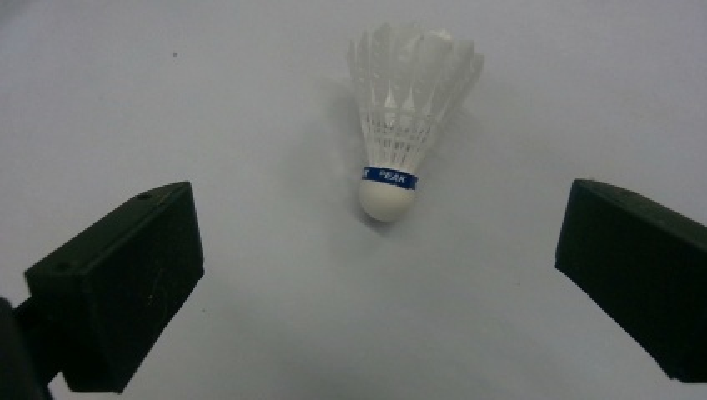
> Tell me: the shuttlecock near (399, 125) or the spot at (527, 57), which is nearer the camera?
the shuttlecock near (399, 125)
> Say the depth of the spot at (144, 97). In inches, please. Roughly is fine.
8 in
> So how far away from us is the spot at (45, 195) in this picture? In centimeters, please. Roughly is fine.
19 cm
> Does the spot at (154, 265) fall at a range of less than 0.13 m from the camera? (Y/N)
Y
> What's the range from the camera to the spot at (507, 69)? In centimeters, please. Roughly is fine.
20 cm
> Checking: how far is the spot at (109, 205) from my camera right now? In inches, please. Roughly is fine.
7 in
